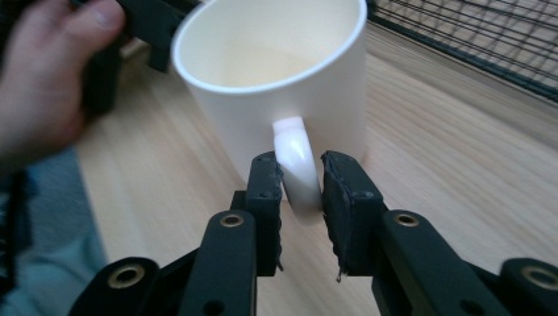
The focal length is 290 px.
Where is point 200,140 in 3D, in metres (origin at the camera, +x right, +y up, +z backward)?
(-0.059, 0.013, -0.216)

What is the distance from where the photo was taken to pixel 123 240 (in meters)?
0.18

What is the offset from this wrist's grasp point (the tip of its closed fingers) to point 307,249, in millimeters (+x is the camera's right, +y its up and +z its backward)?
(7, -42, -40)

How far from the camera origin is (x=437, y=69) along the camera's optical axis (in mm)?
200

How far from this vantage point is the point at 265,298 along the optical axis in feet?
0.47

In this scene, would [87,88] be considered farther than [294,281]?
Yes

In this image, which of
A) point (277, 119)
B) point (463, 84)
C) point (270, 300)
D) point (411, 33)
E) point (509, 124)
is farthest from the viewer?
point (411, 33)

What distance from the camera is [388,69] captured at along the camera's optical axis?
0.21m

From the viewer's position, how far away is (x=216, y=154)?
0.20 metres

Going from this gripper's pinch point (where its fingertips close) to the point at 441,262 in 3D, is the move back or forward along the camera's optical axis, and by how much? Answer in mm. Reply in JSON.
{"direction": "back", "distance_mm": 57}

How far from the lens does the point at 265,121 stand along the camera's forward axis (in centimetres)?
9.9

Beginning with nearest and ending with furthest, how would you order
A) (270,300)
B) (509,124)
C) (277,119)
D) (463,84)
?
(277,119) < (270,300) < (509,124) < (463,84)

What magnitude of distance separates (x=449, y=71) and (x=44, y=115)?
28.8 centimetres

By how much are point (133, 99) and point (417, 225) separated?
26.9 centimetres

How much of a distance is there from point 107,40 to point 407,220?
0.695 feet

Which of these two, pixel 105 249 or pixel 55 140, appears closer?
pixel 105 249

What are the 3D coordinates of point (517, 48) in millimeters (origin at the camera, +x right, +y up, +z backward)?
(161, 74, -191)

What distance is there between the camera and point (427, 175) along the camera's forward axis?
159 mm

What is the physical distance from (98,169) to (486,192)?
0.860 ft

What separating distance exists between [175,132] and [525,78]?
238 millimetres

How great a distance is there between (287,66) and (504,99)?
134 millimetres

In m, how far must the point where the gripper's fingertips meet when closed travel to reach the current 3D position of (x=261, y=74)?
0.08

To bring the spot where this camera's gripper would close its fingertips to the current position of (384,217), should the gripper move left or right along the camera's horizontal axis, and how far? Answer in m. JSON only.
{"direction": "right", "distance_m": 0.017}

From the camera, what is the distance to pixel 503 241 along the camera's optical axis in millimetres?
133

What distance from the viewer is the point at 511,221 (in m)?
0.14

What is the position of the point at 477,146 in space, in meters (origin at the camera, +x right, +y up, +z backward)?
(0.113, 0.006, -0.161)
